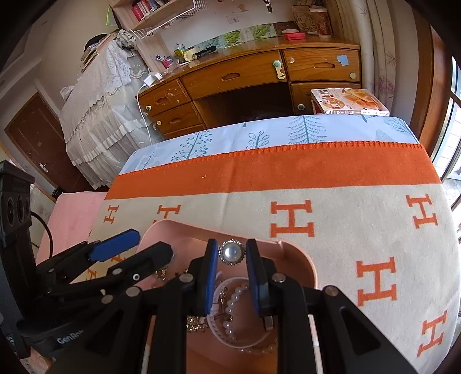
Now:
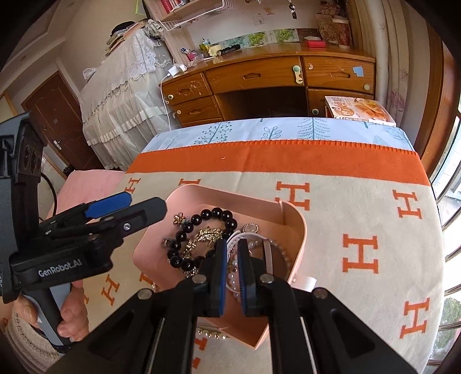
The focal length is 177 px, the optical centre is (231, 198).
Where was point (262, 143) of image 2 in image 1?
[248, 153]
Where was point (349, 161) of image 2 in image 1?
[353, 165]
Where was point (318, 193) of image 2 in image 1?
[323, 213]
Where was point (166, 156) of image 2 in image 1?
[143, 178]
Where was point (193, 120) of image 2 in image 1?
[175, 129]
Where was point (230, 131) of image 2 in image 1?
[211, 141]
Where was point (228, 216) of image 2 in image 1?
hidden
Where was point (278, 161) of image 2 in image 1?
[270, 174]
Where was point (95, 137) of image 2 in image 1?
[79, 157]
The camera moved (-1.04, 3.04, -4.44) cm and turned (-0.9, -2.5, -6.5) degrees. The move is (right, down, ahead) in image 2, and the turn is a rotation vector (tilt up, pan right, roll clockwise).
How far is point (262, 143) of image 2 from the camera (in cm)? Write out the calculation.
In image 1: (248, 153)
Lens distortion: small
With the camera's turn undone = (248, 153) rotated by (0.9, 2.5, 6.5) degrees = (261, 152)
Shift in y = 152 − 143 = 9 px, too small to triangulate
Estimated depth ≈ 29.8 cm
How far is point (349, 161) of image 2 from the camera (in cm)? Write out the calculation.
In image 1: (353, 165)
Lens distortion: too large to triangulate
Estimated depth ≈ 21.8 cm
